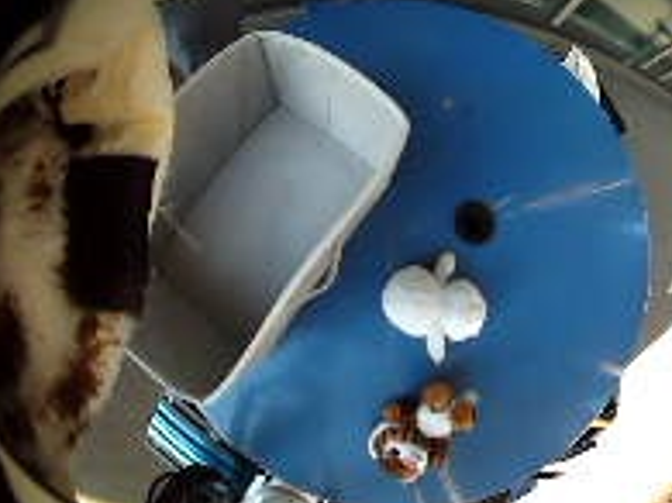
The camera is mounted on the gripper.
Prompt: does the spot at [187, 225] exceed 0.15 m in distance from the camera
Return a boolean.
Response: true

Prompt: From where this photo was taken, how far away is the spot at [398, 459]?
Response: 0.288 m

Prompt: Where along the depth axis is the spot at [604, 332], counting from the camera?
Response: 0.321 m

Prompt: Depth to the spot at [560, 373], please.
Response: 0.327 m

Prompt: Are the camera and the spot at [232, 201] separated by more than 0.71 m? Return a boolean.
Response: false

